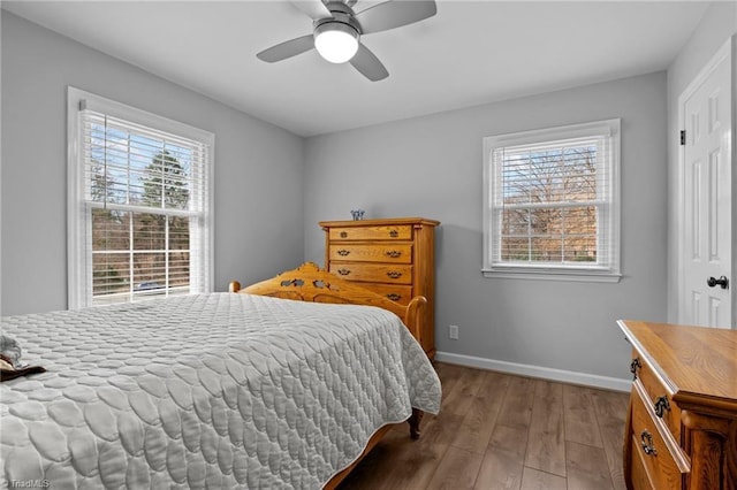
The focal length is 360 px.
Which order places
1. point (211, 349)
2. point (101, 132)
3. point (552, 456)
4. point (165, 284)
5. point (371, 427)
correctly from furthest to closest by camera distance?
point (165, 284) → point (101, 132) → point (552, 456) → point (371, 427) → point (211, 349)

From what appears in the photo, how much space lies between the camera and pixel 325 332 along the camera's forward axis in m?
1.52

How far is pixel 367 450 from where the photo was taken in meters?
1.70

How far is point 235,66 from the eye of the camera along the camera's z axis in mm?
2703

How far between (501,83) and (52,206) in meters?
3.36

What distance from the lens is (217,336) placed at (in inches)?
53.1

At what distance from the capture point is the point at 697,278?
221 centimetres

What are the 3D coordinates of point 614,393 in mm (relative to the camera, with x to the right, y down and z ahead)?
(1929, 1170, 2820)

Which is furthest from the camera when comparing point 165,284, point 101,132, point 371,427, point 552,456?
point 165,284

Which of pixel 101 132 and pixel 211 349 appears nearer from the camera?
pixel 211 349

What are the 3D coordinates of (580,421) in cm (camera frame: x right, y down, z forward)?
(140, 116, 237)

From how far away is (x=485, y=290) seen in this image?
339cm

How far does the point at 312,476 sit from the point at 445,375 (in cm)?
216

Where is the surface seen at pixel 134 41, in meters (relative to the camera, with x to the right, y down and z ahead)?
(-1.55, -1.35, 2.38)

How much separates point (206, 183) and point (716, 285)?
12.0ft

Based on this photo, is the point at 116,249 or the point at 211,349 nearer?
the point at 211,349

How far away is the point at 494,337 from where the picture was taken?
3346 mm

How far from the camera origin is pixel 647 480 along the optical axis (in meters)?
1.16

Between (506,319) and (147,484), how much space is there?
3.06 metres

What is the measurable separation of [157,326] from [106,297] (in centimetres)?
141

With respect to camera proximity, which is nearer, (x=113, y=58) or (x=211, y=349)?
(x=211, y=349)

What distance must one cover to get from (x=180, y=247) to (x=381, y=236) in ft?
5.81

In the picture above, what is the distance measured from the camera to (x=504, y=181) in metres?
3.34
